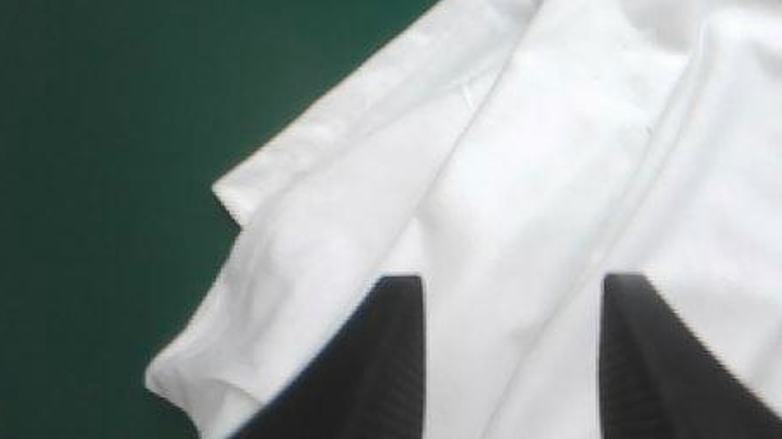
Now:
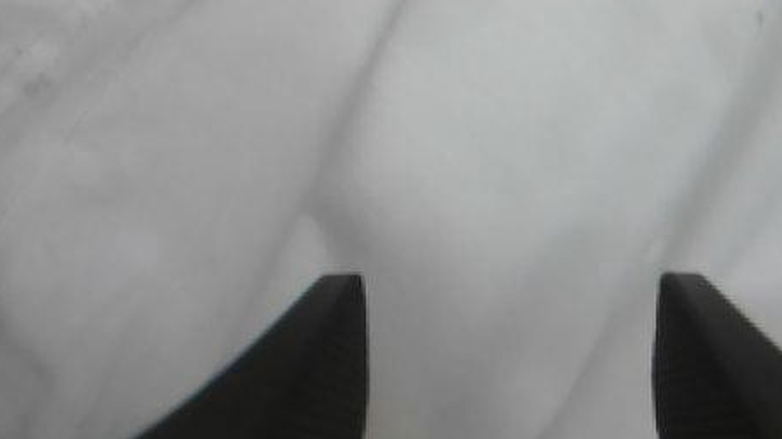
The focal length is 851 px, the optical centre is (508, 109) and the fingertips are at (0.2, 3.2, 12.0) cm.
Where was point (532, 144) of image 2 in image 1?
[526, 187]
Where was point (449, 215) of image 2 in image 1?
[482, 217]
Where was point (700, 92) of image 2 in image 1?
[615, 165]
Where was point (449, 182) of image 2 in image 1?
[483, 202]
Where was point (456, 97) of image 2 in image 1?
[491, 164]
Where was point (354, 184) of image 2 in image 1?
[438, 201]
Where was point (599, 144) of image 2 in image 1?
[561, 188]
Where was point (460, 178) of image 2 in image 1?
[488, 201]
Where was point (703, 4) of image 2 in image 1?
[618, 123]
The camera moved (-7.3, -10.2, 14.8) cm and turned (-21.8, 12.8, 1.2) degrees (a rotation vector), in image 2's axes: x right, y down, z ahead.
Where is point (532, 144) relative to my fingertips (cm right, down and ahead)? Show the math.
Same point in image 1: (526, 187)
Lens distortion: small
Corrected for the turn = (526, 187) rotated by (21.8, -12.8, -1.2) degrees = (326, -146)
Disparity in y = -146 - 144 = -290 px
Pixels from centre = -146 - 109 = -255 px
Depth = (focal length · move down - pixels from centre · move ahead) / disparity = (851 · (-10.2) - (-255) · 14.8) / (-290) = (-8680.2 - (-3774)) / (-290) = -4906.2 / (-290) = 16.9 cm
Right of the camera = (x - centre x) · depth / focal length = (532 - 508) · 16.9 / 851 = 0.5 cm
Down from the camera = (y - centre y) · depth / focal length = (144 - 109) · 16.9 / 851 = 0.7 cm
From the fingertips = (right, down, depth) - fingertips = (0.5, 0.7, 16.9) - (0.2, 3.2, 12.0) = (0.3, -2.5, 4.9) cm
Between the fingers? no
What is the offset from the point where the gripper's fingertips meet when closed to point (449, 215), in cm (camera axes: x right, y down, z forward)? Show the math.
Same point in image 1: (482, 217)
Lens distortion: small
Corrected for the turn = (482, 217) rotated by (21.8, -12.8, -1.2) degrees = (280, -113)
Disparity in y = -113 - 215 = -328 px
Pixels from centre = -113 - 109 = -222 px
Depth = (focal length · move down - pixels from centre · move ahead) / disparity = (851 · (-10.2) - (-222) · 14.8) / (-328) = (-8680.2 - (-3285.6)) / (-328) = -5394.6 / (-328) = 16.4 cm
Right of the camera = (x - centre x) · depth / focal length = (449 - 508) · 16.4 / 851 = -1.1 cm
Down from the camera = (y - centre y) · depth / focal length = (215 - 109) · 16.4 / 851 = 2.0 cm
From the fingertips = (right, down, depth) - fingertips = (-1.1, 2.0, 16.4) - (0.2, 3.2, 12.0) = (-1.3, -1.2, 4.4) cm
Between the fingers? no
